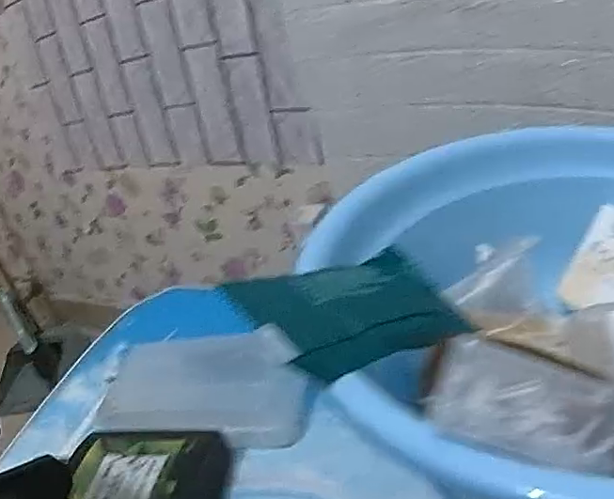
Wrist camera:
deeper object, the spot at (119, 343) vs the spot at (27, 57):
The spot at (27, 57).
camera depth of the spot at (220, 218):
1051 millimeters.
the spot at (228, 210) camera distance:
1026 millimeters.
